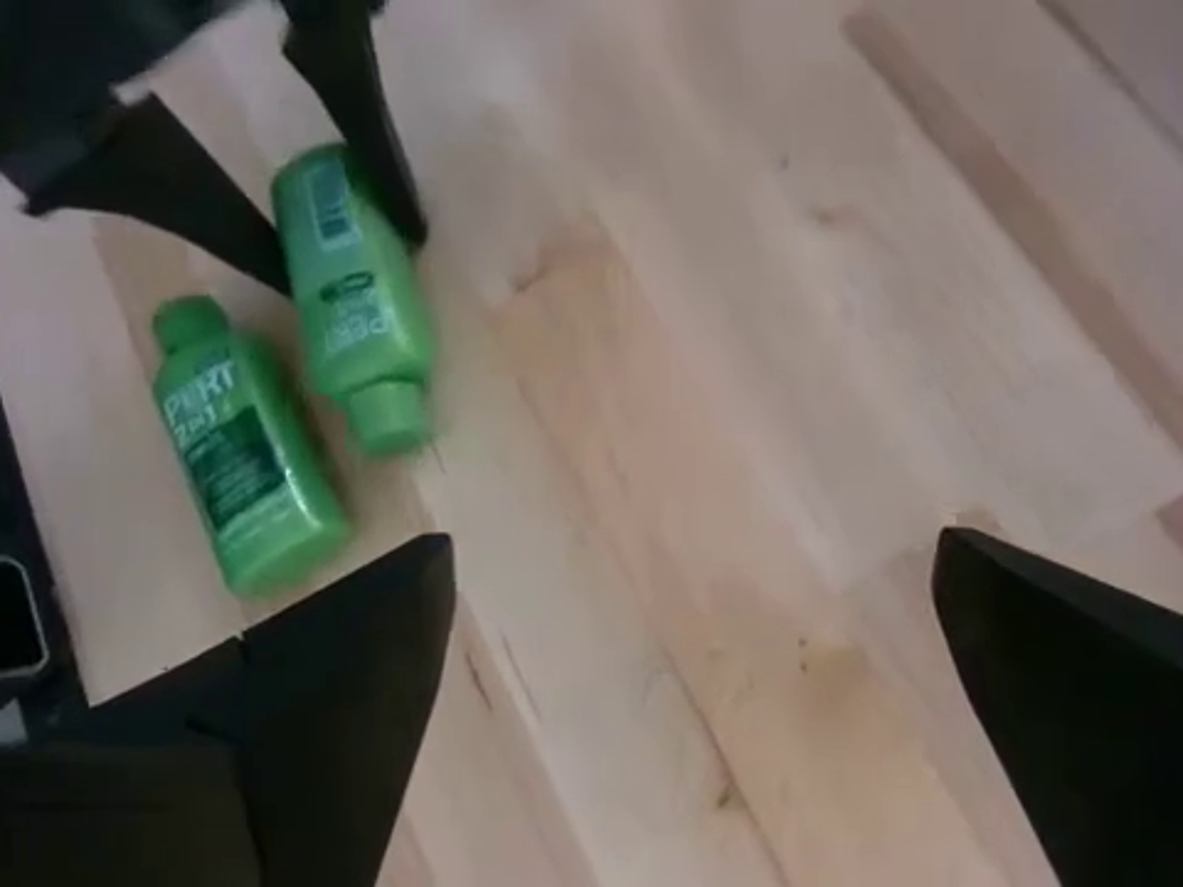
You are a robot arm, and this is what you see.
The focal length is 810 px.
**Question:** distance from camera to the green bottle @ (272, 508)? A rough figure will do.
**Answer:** about 23 centimetres

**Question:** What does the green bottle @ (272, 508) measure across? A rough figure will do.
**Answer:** about 3 centimetres

